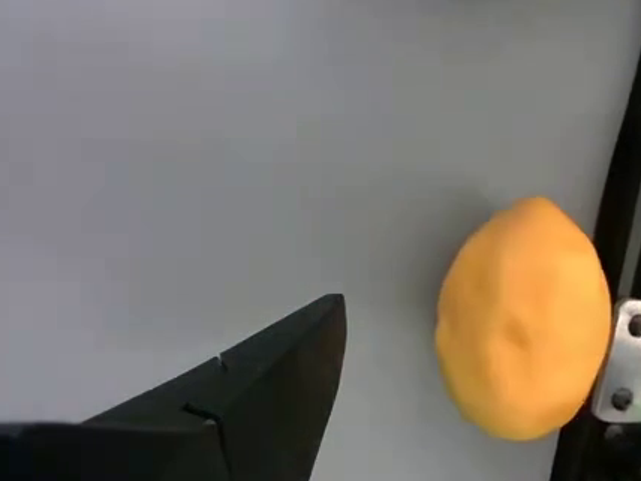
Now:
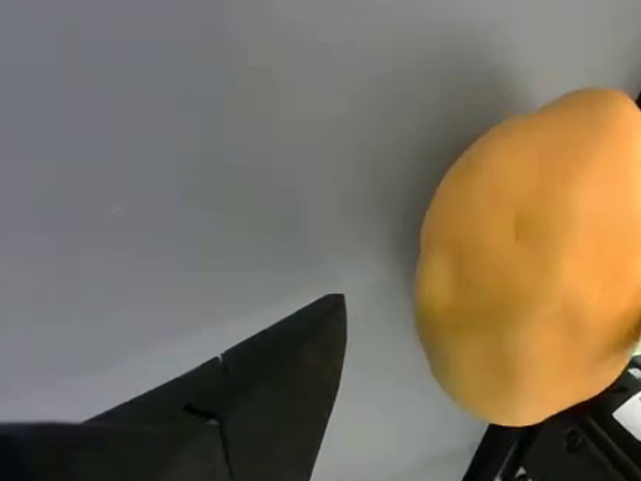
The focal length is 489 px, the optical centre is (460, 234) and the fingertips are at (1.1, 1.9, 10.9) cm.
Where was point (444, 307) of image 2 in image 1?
[446, 346]
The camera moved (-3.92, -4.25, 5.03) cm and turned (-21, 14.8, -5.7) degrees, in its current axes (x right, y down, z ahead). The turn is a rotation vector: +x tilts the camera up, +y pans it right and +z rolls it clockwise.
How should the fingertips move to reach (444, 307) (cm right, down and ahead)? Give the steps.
Same point in image 1: (446, 346)
Lens distortion: small
With the camera's turn undone = (446, 346) rotated by (21, -14.8, 5.7) degrees = (313, 156)
Parallax in y = 156 - 307 = -151 px
Pixels from centre = 156 - 234 = -78 px
Depth = (focal length * move down - pixels from centre * move ahead) / parallax = (489 * (-4.25) - (-78) * 5.03) / (-151) = (-2078.25 - (-392.34)) / (-151) = -1685.91 / (-151) = 11.2 cm
Right of the camera = (x - centre x) * depth / focal length = (444 - 460) * 11.2 / 489 = -0.4 cm
Down from the camera = (y - centre y) * depth / focal length = (307 - 234) * 11.2 / 489 = 1.7 cm
From the fingertips = (right, down, depth) - fingertips = (-0.4, 1.7, 11.2) - (1.1, 1.9, 10.9) = (-1.5, -0.2, 0.3) cm
Would closing now pinch that exact spot? yes
